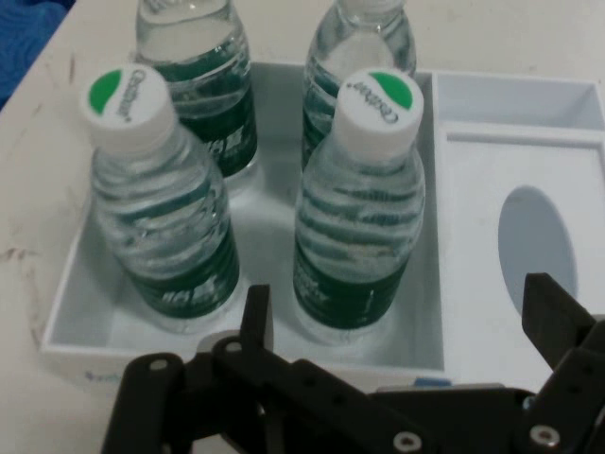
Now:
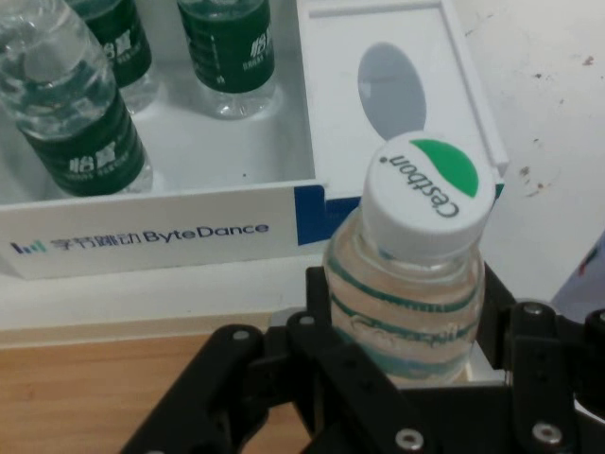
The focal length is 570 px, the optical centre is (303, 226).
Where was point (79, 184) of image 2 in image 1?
[169, 309]
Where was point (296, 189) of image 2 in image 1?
[419, 377]
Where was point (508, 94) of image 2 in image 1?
out of view
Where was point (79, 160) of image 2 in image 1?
[175, 293]
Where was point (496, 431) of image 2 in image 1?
on the gripper
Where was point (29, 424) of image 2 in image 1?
out of view
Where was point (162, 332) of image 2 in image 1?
out of view
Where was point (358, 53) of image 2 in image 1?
[500, 196]
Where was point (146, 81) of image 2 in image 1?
[247, 170]
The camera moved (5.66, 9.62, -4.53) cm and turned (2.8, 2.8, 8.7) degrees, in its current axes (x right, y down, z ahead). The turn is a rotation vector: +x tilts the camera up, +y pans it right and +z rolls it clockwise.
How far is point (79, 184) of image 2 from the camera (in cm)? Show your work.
Match in image 1: (169, 309)
Lens distortion: small
Corrected for the turn = (169, 309) rotated by (-2.8, -2.8, -8.7) degrees = (155, 361)
Parallax in y = 361 - 184 = 177 px
Pixels from centre = 361 - 226 = 135 px
Depth = (focal length * move down - pixels from centre * move ahead) / parallax = (570 * 9.62 - 135 * (-4.53)) / 177 = (5483.4 - (-611.55)) / 177 = 6094.95 / 177 = 34.4 cm
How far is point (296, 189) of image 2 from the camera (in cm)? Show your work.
Match in image 1: (419, 377)
Lens distortion: small
Corrected for the turn = (419, 377) rotated by (-2.8, -2.8, -8.7) degrees = (415, 388)
Parallax in y = 388 - 189 = 199 px
Pixels from centre = 388 - 226 = 162 px
Depth = (focal length * move down - pixels from centre * move ahead) / parallax = (570 * 9.62 - 162 * (-4.53)) / 199 = (5483.4 - (-733.86)) / 199 = 6217.26 / 199 = 31.2 cm
